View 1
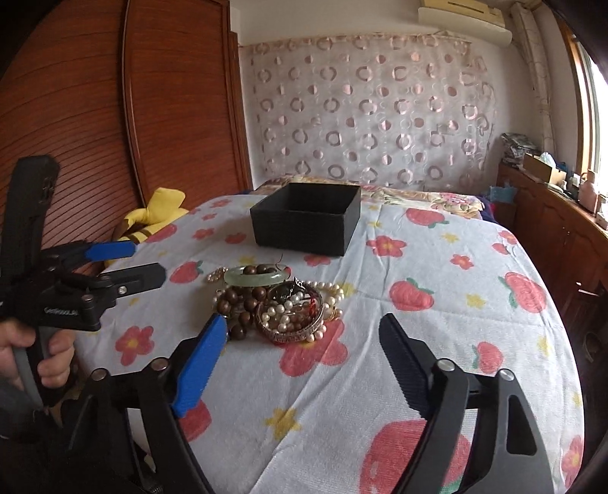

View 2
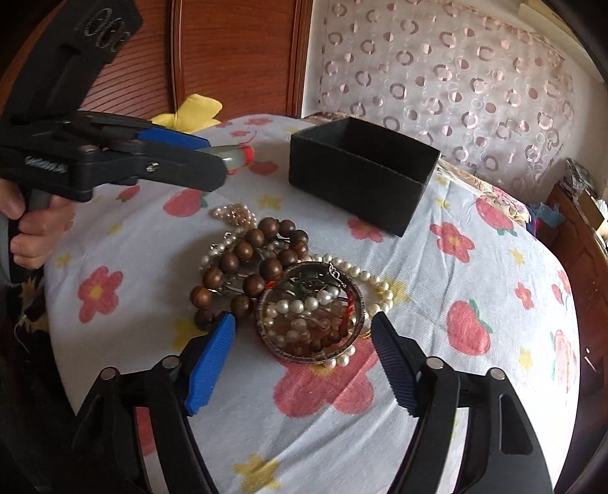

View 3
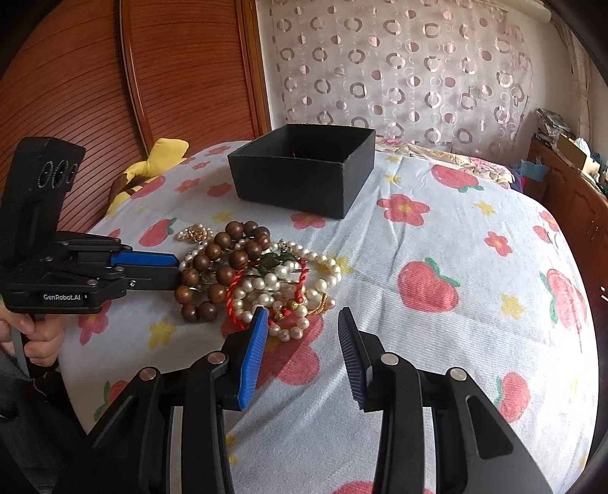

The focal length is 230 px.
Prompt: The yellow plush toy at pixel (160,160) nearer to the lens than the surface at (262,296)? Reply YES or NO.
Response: NO

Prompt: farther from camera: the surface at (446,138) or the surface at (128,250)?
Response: the surface at (446,138)

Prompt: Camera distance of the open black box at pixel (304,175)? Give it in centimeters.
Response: ~19.7 centimeters

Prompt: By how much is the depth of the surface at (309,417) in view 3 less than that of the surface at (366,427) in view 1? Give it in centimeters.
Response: 2.0 centimeters

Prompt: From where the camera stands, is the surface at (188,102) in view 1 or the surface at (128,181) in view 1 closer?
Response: the surface at (128,181) in view 1

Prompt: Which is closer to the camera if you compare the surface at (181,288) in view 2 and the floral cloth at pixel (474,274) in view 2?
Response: the surface at (181,288) in view 2

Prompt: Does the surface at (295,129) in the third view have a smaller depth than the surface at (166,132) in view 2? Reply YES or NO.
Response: NO

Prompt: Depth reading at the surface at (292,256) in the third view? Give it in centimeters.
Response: ~16.2 centimeters

